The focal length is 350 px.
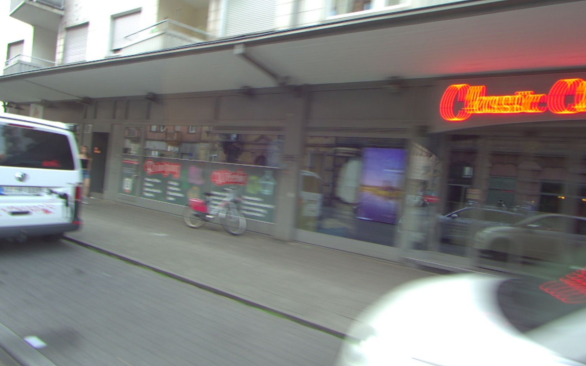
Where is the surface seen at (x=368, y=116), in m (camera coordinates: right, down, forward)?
(1.51, -1.28, 6.95)

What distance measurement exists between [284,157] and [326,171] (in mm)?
1195

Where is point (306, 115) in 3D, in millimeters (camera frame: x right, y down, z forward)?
(291, -1414, 7639)

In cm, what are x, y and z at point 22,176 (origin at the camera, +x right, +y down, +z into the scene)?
(-382, -9, 499)

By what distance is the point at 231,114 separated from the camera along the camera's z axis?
29.3ft

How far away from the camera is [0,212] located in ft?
15.9

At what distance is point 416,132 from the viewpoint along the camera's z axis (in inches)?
252

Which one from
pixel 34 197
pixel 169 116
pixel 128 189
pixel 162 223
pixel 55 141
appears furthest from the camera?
pixel 128 189

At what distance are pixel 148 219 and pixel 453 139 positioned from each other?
24.5 feet

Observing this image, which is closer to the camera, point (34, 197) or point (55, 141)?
point (34, 197)

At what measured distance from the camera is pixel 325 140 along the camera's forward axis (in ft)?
27.5

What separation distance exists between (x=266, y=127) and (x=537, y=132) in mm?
5364

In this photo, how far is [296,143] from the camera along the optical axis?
7672 mm

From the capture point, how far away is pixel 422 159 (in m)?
6.51

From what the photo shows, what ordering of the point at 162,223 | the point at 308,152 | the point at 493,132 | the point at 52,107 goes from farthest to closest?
the point at 52,107
the point at 162,223
the point at 308,152
the point at 493,132

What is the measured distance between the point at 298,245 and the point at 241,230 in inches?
68.5

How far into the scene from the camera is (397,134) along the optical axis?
657cm

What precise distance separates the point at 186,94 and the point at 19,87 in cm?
708

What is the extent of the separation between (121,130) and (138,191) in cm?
209

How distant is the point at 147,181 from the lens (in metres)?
10.7

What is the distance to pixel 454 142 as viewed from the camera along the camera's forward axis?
649 centimetres

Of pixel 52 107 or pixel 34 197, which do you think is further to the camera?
pixel 52 107

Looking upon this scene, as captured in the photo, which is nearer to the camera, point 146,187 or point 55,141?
point 55,141
